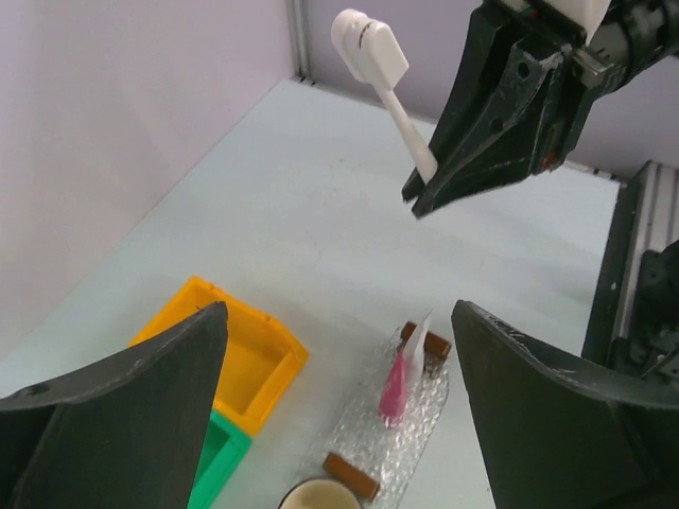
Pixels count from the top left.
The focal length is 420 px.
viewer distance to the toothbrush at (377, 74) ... 167mm
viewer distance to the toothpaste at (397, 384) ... 393mm
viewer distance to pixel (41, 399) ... 68mm
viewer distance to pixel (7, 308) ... 541mm
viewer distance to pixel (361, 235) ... 669mm
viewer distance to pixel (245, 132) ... 814mm
